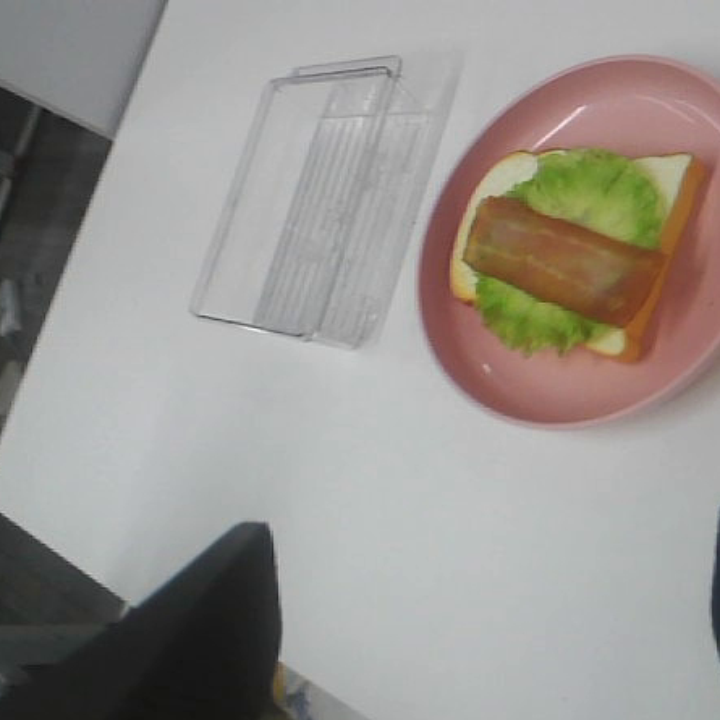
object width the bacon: 4.3 centimeters.
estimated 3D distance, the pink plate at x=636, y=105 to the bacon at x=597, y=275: 11.1 centimeters.
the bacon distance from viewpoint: 41.2 centimeters.
